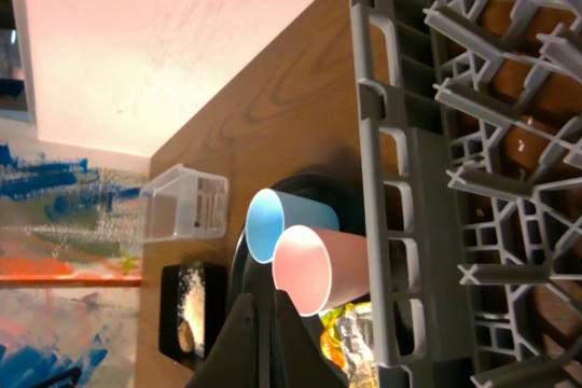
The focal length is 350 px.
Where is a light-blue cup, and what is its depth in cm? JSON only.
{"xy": [290, 209], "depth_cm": 34.2}
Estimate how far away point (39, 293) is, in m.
1.021
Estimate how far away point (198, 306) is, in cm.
69.9
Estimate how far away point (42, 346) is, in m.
1.007
